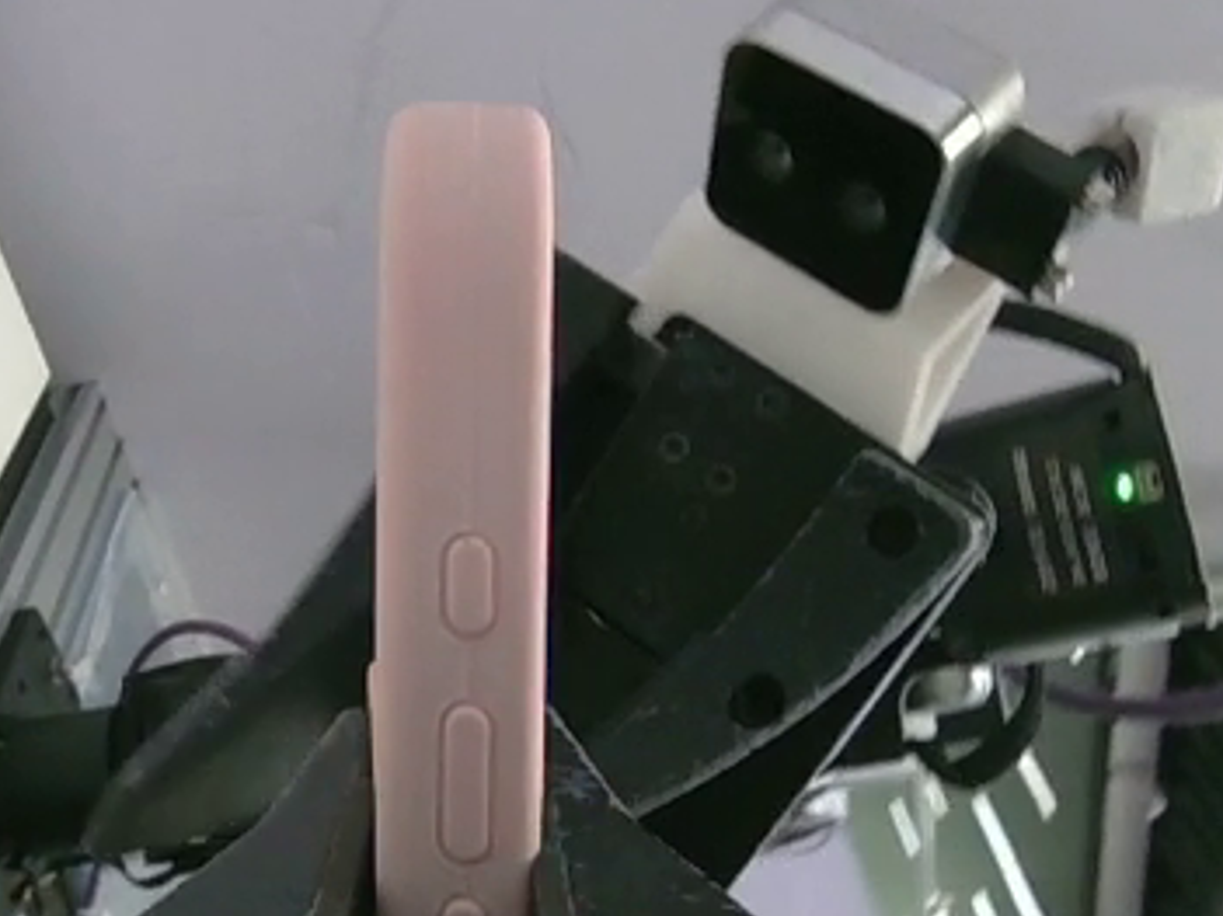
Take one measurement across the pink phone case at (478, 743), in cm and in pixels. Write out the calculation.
Physical size: about 1.2 cm
Endpoints: (373, 742), (540, 745)
Apparent size = sqrt((540 - 373)^2 + (745 - 742)^2) = 167 px
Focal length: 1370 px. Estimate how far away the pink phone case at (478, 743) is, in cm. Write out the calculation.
Depth = focal length * physical size / apparent size = 1370 * 1.2 / 167 = 9.8 cm
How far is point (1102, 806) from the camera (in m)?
4.66
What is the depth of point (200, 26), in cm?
70.7
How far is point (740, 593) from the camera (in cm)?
23.1
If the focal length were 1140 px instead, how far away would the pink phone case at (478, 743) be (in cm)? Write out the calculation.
Depth = focal length * physical size / apparent size = 1140 * 1.2 / 167 = 8.2 cm
